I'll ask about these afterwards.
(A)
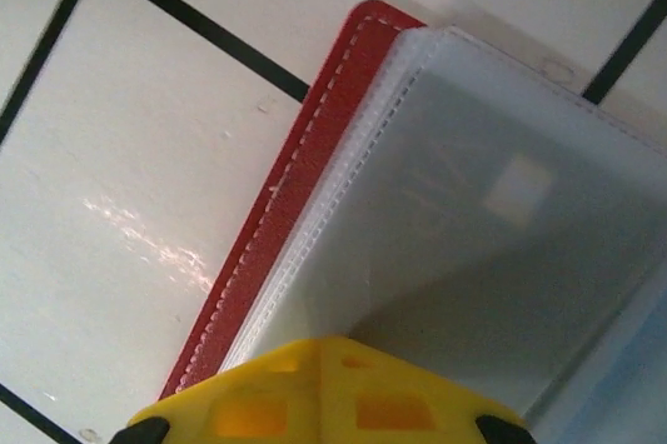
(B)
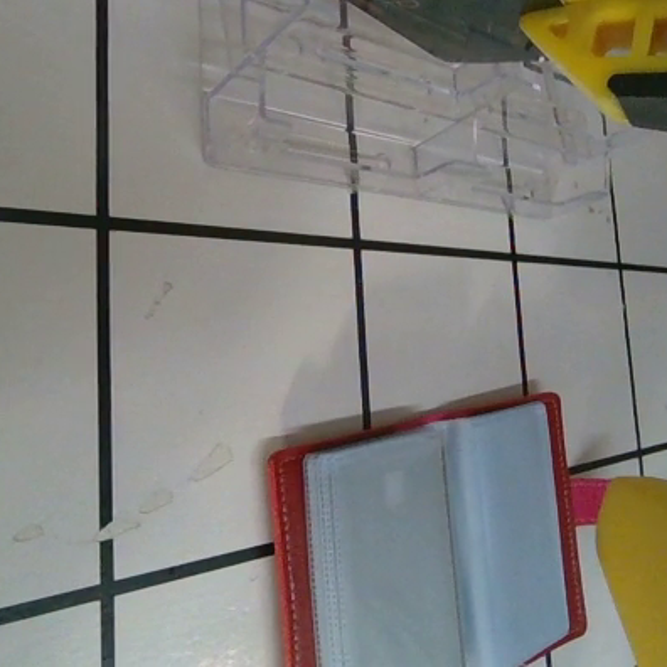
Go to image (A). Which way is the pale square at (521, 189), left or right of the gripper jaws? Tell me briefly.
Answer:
Right for the pale square at (521, 189).
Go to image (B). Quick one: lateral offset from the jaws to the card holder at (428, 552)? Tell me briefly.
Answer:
Estimate: 2.3 in to the right.
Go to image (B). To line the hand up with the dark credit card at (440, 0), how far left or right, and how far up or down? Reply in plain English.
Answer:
1.9 in to the right and 2.2 in up in the tool frame.
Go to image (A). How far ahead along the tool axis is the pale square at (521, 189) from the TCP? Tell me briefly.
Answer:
Estimated 0.3 in.
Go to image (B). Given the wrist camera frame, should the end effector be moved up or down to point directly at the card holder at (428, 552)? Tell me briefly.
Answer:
The gripper should go down.
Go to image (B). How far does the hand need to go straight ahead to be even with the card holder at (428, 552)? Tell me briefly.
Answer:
3.7 in from the fingertips.
